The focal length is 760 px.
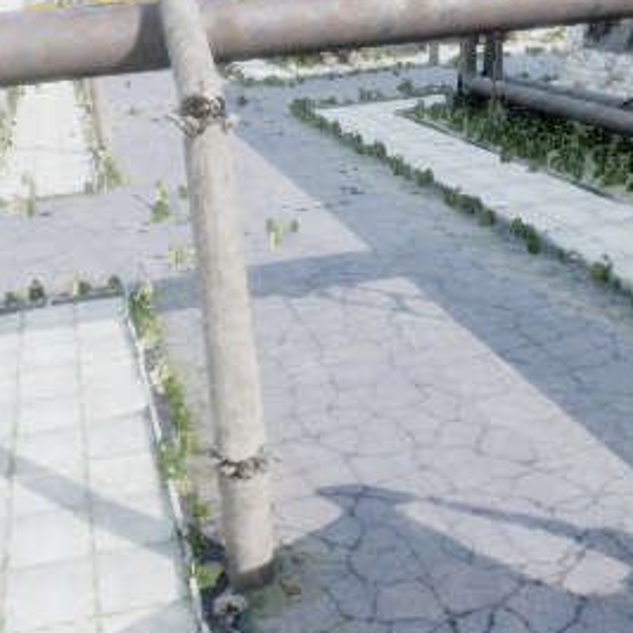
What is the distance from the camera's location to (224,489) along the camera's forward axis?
7189 mm

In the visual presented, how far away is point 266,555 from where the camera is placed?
755cm

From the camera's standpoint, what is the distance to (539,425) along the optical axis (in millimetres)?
10550

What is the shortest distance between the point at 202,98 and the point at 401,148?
807 inches

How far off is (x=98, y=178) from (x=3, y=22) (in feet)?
59.9

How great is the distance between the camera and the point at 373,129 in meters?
29.4

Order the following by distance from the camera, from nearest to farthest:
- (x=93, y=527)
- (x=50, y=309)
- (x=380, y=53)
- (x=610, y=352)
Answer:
(x=93, y=527) → (x=610, y=352) → (x=50, y=309) → (x=380, y=53)

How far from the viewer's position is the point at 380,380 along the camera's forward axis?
11.8 meters

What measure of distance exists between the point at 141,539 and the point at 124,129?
26736 mm

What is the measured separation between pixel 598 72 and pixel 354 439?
24.7 m

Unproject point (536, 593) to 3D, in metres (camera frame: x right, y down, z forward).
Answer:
(2.19, 2.82, 7.63)

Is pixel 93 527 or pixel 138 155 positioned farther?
pixel 138 155

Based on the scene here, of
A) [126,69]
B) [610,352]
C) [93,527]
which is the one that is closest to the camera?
[126,69]

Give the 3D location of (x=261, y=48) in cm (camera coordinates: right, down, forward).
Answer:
(-57, -249, 762)

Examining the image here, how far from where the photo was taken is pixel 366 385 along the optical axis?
1167 cm

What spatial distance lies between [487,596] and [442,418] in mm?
3446

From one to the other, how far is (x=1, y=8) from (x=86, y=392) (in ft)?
154

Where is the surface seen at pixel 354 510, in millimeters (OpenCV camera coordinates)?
(427, 2323, 8857)

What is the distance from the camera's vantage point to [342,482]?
9.38 m

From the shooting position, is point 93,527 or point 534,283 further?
point 534,283

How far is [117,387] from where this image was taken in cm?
1162

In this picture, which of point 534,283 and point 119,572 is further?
point 534,283

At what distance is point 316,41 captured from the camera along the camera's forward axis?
7.75 m
